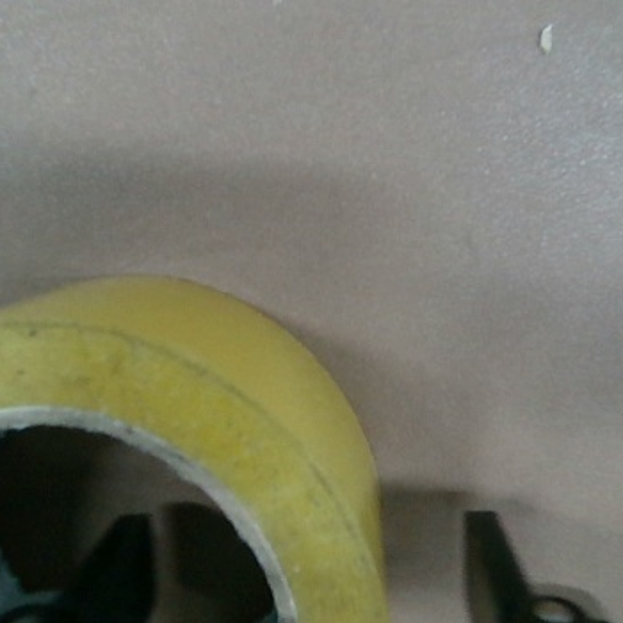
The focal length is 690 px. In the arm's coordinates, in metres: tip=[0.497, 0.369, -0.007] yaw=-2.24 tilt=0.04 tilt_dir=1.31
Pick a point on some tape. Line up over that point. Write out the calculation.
Tape: at (164, 365)
Where the gripper would land: (307, 538)
Gap right in the picture ≈ -0.015 m
Gap up in the picture ≈ 0.056 m
Picture right, in the arm's axes = (cos(yaw), sin(yaw)) = (cos(-2.24), sin(-2.24)) = (-0.620, -0.784)
Picture up, in the arm's axes = (-sin(yaw), cos(yaw)) = (0.784, -0.620)
Move = gap right × picture right + gap up × picture up = -0.015 × (-0.620, -0.784) + 0.056 × (0.784, -0.620) = (0.053, -0.023) m
Target = tip + move = (0.497, 0.369) + (0.053, -0.023) = (0.550, 0.346) m
Distance to move = √(0.053² + (-0.023)²) = 0.058 m
Lined up before the move (within 0.02 m)? 0.058 ≥ 0.02, so no
